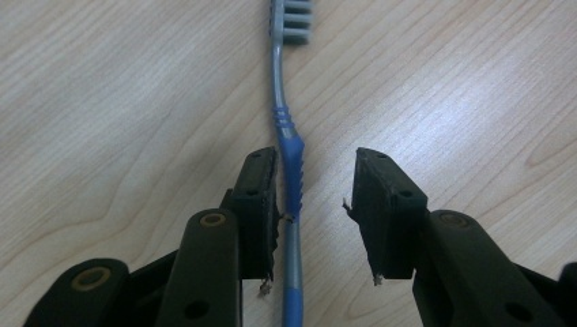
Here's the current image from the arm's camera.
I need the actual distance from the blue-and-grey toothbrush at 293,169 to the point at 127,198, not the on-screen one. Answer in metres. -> About 0.078 metres, straight-line.
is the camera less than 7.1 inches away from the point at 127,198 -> yep
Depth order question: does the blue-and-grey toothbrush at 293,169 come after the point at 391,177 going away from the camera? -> yep
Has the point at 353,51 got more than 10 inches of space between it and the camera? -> nope
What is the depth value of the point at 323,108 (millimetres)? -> The camera is 137 millimetres from the point at 323,108.
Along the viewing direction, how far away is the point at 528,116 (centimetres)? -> Around 14.3 centimetres.
